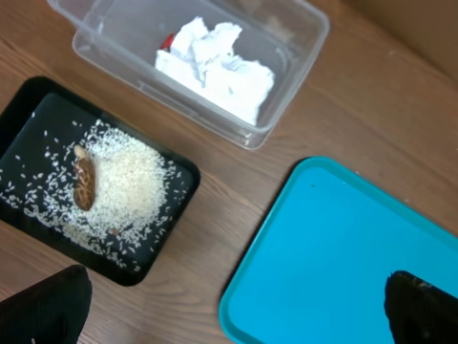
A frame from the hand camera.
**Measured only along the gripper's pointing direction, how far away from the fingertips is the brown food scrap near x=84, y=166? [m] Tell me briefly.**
The brown food scrap near x=84, y=166 is 0.306 meters ahead.

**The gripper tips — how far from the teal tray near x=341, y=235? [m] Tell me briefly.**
I'd put it at 0.425 meters.

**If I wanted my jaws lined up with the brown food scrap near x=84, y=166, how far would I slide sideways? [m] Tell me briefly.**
Approximately 0.209 meters left.

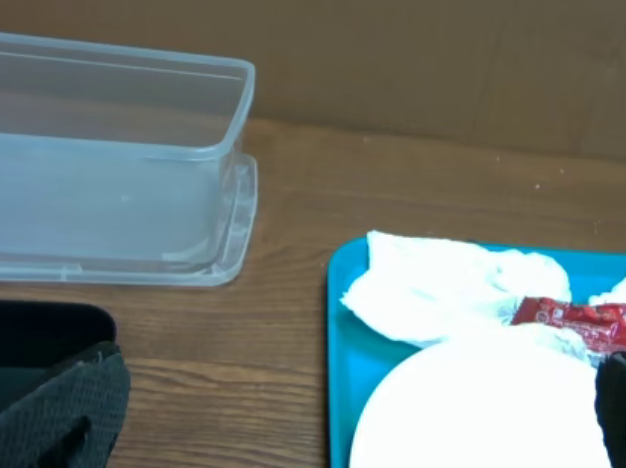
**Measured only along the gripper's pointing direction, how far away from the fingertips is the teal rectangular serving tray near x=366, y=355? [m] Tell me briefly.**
The teal rectangular serving tray near x=366, y=355 is 0.160 meters ahead.

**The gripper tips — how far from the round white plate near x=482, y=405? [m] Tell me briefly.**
I'd put it at 0.212 meters.

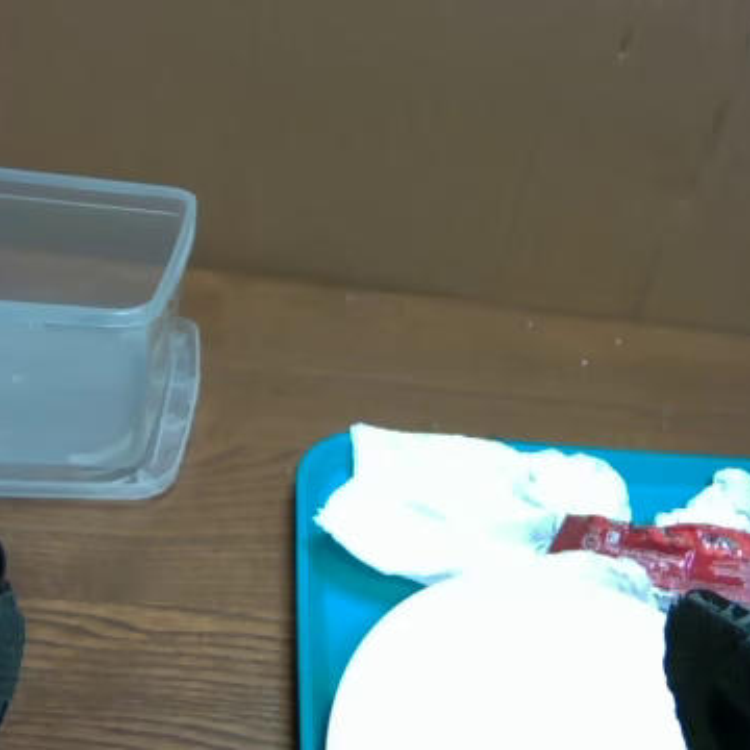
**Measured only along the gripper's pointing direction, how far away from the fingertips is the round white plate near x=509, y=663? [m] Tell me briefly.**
The round white plate near x=509, y=663 is 0.127 meters ahead.

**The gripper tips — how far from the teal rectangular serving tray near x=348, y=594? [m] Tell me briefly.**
I'd put it at 0.220 meters.

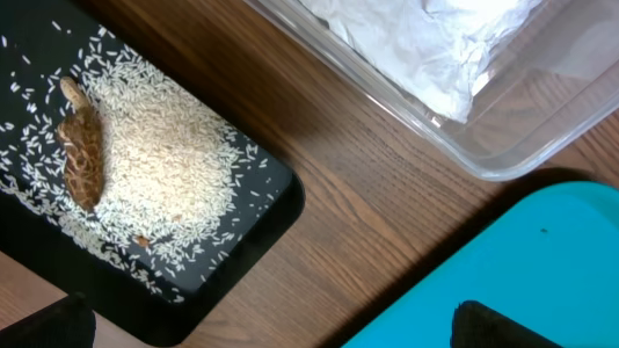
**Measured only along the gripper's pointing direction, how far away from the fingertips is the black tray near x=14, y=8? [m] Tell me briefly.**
The black tray near x=14, y=8 is 0.200 meters ahead.

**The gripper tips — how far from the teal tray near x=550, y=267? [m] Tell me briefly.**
I'd put it at 0.278 meters.

